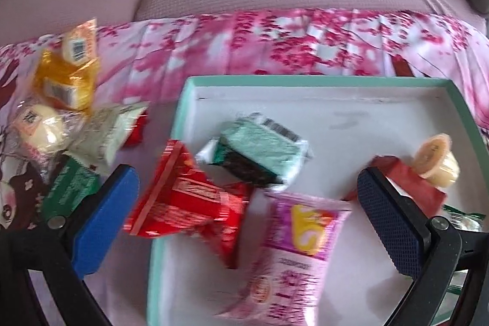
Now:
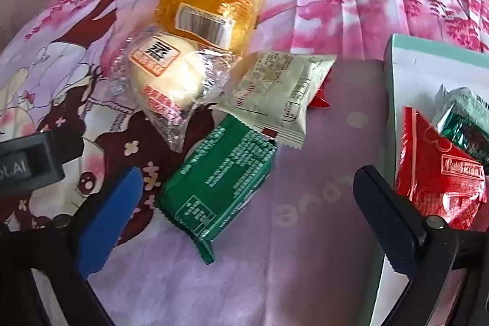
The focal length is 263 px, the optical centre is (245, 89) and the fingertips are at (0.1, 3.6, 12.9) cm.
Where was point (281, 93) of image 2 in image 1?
[97, 140]
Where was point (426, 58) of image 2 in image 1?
[233, 90]
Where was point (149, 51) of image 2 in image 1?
[25, 118]
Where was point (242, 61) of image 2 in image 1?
[85, 116]
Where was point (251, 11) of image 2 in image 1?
[89, 76]
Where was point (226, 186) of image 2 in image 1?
[68, 204]
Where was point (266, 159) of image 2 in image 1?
[88, 185]
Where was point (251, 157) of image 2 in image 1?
[80, 184]
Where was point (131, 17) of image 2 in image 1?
[25, 83]
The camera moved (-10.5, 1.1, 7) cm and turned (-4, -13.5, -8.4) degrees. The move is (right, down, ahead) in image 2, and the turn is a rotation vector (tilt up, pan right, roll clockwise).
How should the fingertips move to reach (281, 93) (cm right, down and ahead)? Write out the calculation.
Match in image 1: (97, 140)
Lens distortion: too large to triangulate
Depth by eye ≈ 16.0 cm
Right of the camera = (x − centre x) × depth ÷ focal length = (281 − 245) × 16.0 ÷ 263 = 2.2 cm
Down from the camera = (y − centre y) × depth ÷ focal length = (93 − 89) × 16.0 ÷ 263 = 0.2 cm
From the fingertips = (right, down, depth) − fingertips = (2.2, 0.2, 16.0) − (0.1, 3.6, 12.9) = (2.1, -3.4, 3.1) cm
Would the fingertips close on that exact spot? no
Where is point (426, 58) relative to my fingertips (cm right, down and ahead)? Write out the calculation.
Match in image 1: (233, 90)
Lens distortion: too large to triangulate
Depth by eye ≈ 18.1 cm
Right of the camera ≈ 15.1 cm
Down from the camera ≈ -2.6 cm
From the fingertips = (right, down, depth) − fingertips = (15.1, -2.6, 18.1) − (0.1, 3.6, 12.9) = (15.0, -6.2, 5.2) cm
Would the fingertips close on that exact spot? no
